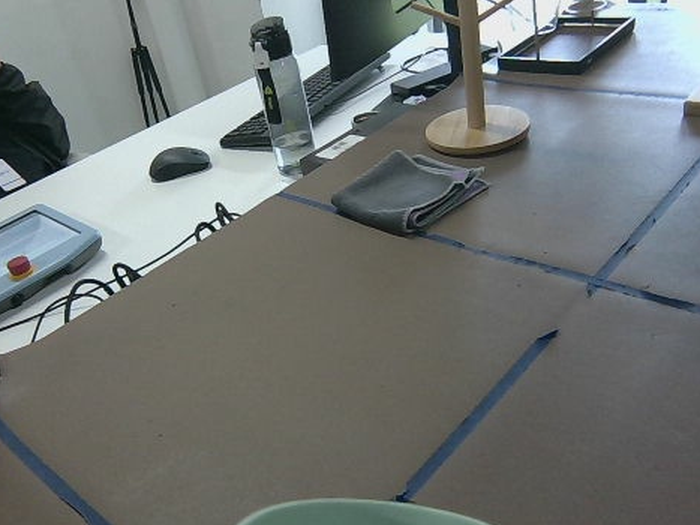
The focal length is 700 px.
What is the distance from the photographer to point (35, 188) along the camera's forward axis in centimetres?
128.5

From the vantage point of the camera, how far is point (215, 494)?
1.510 feet

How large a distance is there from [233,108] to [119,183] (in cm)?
33.9

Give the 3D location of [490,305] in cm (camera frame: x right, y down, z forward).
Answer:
(11.7, 3.6, 58.5)

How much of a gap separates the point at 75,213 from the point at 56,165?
1.758 feet

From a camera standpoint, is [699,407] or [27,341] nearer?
[699,407]

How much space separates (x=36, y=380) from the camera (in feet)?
1.970

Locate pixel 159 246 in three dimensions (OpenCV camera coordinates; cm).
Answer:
(-27.4, -2.3, 99.4)

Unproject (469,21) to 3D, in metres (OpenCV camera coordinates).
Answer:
(0.135, -0.272, 0.796)

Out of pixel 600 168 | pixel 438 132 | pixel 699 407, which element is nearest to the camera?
pixel 699 407

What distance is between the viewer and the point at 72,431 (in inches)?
21.16

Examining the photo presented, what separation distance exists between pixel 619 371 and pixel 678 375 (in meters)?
0.037

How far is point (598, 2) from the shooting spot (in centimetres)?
116.7

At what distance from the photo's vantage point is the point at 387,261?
0.669 meters

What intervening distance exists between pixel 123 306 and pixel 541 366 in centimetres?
40.1

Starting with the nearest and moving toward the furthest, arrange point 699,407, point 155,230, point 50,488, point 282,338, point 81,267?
point 699,407 < point 50,488 < point 282,338 < point 81,267 < point 155,230

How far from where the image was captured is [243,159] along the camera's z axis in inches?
47.88

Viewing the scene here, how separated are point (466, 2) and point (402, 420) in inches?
19.97

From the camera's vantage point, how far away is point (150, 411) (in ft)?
1.777

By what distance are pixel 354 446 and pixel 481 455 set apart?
3.36 inches

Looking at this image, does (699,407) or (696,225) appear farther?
(696,225)

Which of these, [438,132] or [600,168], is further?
[438,132]

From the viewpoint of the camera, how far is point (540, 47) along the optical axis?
1090mm
